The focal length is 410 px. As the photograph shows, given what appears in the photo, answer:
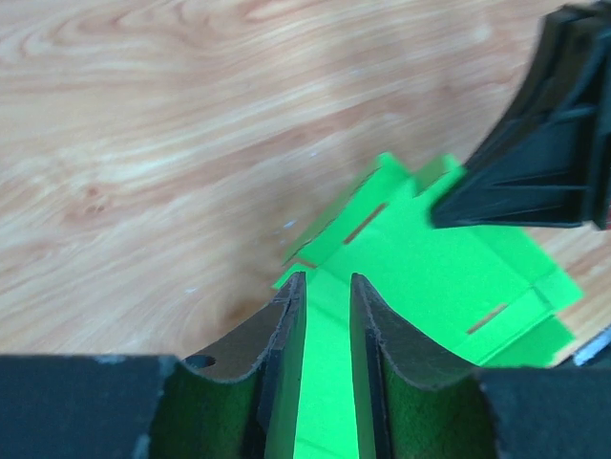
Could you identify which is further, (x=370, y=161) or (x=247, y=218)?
(x=370, y=161)

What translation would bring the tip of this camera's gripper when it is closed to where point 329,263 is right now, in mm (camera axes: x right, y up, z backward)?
(7, -2, -103)

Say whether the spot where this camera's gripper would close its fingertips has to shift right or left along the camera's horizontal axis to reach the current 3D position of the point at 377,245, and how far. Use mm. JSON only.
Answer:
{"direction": "right", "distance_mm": 36}

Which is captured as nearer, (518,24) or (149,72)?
(149,72)

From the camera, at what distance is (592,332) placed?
362mm

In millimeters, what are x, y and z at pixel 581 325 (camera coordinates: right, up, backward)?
(252, -88, -358)

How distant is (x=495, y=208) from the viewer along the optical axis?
0.225 meters

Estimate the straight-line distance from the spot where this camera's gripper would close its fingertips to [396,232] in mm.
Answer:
106

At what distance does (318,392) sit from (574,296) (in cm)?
18.5

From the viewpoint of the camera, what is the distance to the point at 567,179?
0.206 m

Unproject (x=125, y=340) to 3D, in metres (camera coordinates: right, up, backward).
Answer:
(-0.111, -0.069, -0.261)

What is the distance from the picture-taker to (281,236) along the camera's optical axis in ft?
0.953

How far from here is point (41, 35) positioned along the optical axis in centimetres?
25.8

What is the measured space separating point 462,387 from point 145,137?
270 millimetres

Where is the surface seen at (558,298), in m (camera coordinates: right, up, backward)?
(0.171, -0.047, -0.267)

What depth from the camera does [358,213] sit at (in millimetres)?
234

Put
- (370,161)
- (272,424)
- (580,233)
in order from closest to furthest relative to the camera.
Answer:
(272,424) → (370,161) → (580,233)

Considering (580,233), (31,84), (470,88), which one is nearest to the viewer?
(31,84)

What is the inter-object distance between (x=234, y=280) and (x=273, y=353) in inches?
8.04

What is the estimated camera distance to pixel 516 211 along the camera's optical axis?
22.5 cm

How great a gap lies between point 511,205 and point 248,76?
192mm

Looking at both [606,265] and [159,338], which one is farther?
[606,265]

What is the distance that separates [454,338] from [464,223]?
95 mm

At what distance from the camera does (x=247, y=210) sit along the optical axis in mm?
285

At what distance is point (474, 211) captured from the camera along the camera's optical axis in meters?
0.227

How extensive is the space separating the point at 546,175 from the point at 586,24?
0.238 ft

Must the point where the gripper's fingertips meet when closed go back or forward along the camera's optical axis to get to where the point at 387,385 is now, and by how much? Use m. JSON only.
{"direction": "back", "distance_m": 0.075}
